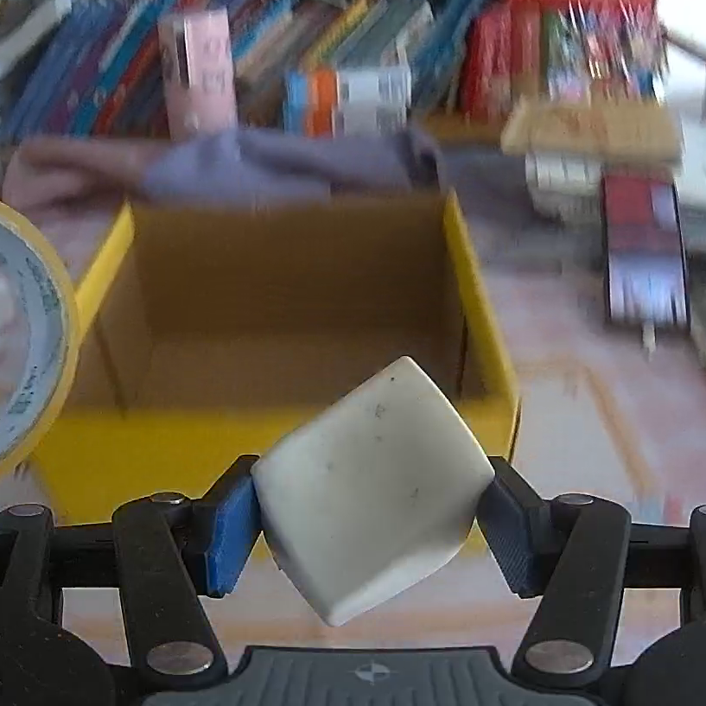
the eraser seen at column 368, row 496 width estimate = 47 mm
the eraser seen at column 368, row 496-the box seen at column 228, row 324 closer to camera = The eraser
